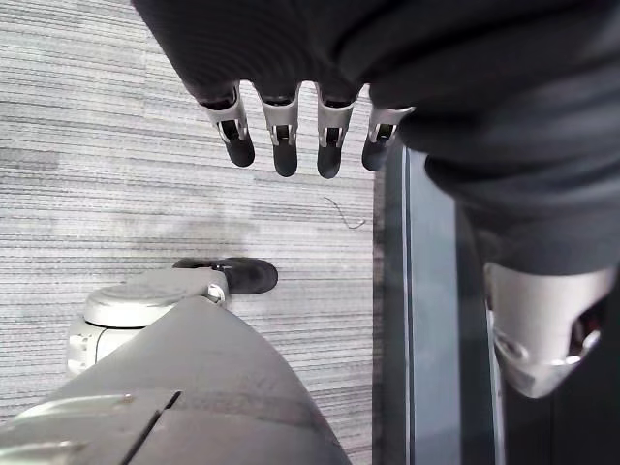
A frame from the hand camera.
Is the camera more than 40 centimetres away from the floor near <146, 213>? Yes
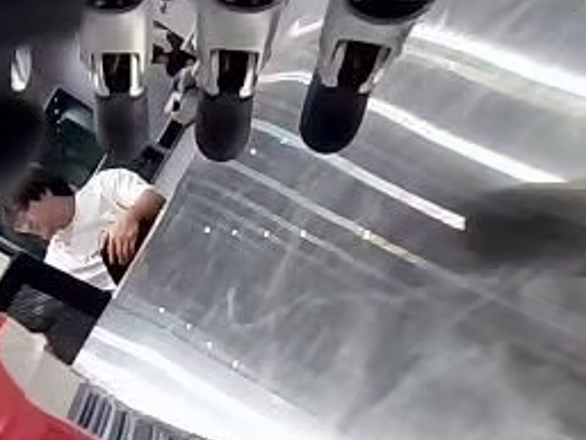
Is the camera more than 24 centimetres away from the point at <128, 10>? No
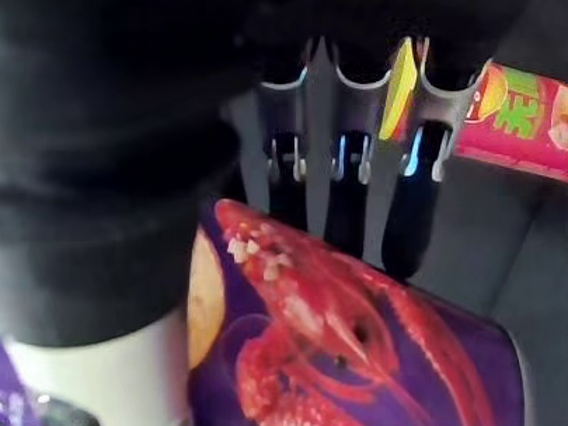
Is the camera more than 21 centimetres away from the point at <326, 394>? No
